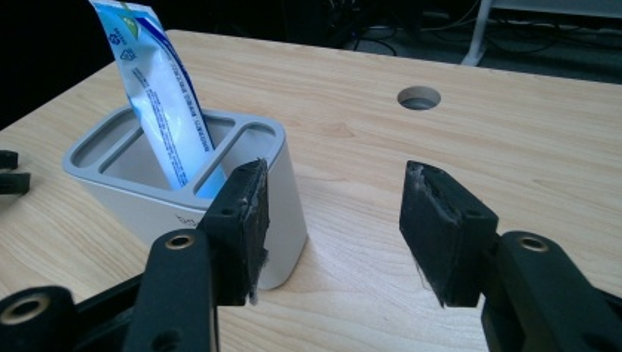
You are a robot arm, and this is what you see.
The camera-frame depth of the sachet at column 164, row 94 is 8.1in.
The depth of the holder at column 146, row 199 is 7.2in.
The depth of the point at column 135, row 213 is 8.3in.
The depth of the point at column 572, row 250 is 9.3in.
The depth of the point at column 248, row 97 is 17.3in.
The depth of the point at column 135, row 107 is 8.4in.
